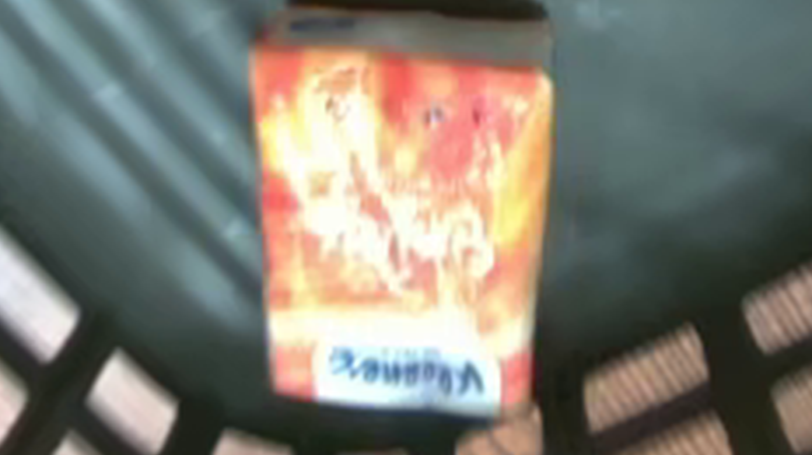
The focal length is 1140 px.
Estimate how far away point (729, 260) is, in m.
0.23
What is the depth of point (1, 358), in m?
0.20
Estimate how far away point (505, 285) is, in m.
0.20
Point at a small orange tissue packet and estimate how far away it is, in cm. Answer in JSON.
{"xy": [404, 99], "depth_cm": 18.8}
